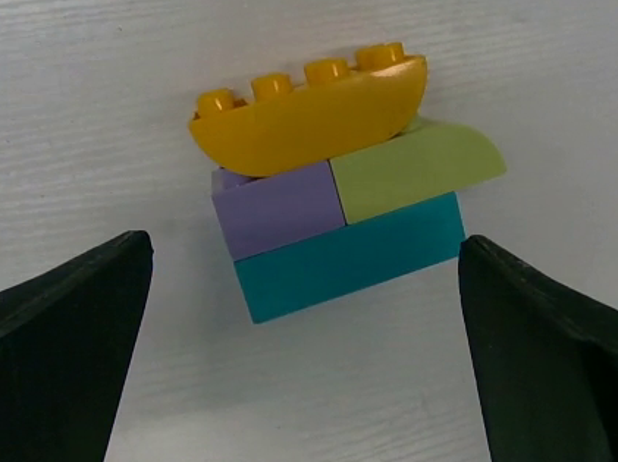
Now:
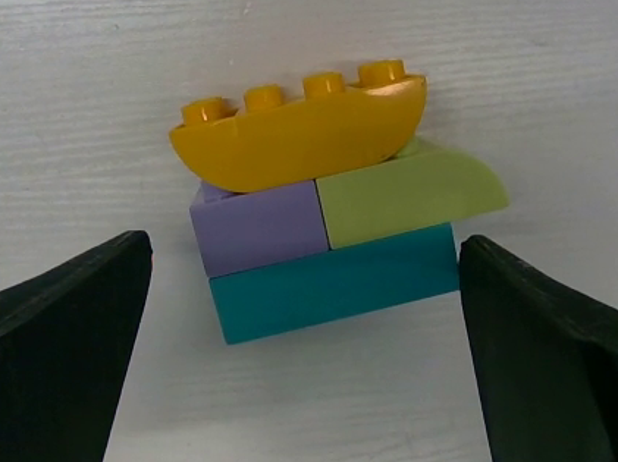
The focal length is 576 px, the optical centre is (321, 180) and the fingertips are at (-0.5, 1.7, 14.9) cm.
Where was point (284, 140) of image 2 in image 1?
[298, 124]
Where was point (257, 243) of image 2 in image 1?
[278, 224]
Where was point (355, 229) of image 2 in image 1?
[368, 204]
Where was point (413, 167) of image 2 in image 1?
[418, 142]
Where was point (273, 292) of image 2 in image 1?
[296, 269]
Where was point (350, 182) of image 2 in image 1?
[361, 160]
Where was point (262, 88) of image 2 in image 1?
[269, 77]
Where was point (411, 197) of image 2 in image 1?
[418, 170]
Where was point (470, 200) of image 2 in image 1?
[471, 169]
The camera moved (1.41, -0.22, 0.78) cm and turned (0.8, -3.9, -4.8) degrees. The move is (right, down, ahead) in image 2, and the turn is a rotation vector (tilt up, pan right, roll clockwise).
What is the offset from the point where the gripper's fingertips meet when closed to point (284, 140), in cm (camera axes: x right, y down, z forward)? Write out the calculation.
Same point in image 1: (298, 124)
Lens distortion: small
Without the rotation = (298, 124) rotated by (-0.8, 3.9, 4.8) degrees = (342, 132)
Shift in x = 342 − 284 = 58 px
Pixels from centre = 342 − 321 = 21 px
Depth = (focal length × move right − pixels from centre × move ahead) ÷ shift = (576 × 1.41 − 21 × 0.78) ÷ 58 = (812.16 − 16.38) ÷ 58 = 795.78 ÷ 58 = 13.7 cm
Right of the camera = (x − centre x) × depth ÷ focal length = (284 − 321) × 13.7 ÷ 576 = -0.9 cm
Down from the camera = (y − centre y) × depth ÷ focal length = (140 − 180) × 13.7 ÷ 576 = -1.0 cm
From the fingertips = (right, down, depth) − fingertips = (-0.9, -1.0, 13.7) − (-0.5, 1.7, 14.9) = (-0.4, -2.7, -1.2) cm
Between the fingers? no
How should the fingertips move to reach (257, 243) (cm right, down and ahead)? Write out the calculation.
Same point in image 1: (278, 224)
Lens distortion: small
Without the rotation = (278, 224) rotated by (-0.8, 3.9, 4.8) degrees = (313, 230)
Shift in x = 313 − 257 = 56 px
Pixels from centre = 313 − 321 = -8 px
Depth = (focal length × move right − pixels from centre × move ahead) ÷ shift = (576 × 1.41 − (-8) × 0.78) ÷ 56 = (812.16 − (-6.24)) ÷ 56 = 818.4 ÷ 56 = 14.6 cm
Right of the camera = (x − centre x) × depth ÷ focal length = (257 − 321) × 14.6 ÷ 576 = -1.6 cm
Down from the camera = (y − centre y) × depth ÷ focal length = (243 − 180) × 14.6 ÷ 576 = 1.6 cm
From the fingertips = (right, down, depth) − fingertips = (-1.6, 1.6, 14.6) − (-0.5, 1.7, 14.9) = (-1.1, -0.1, -0.3) cm
Between the fingers? yes
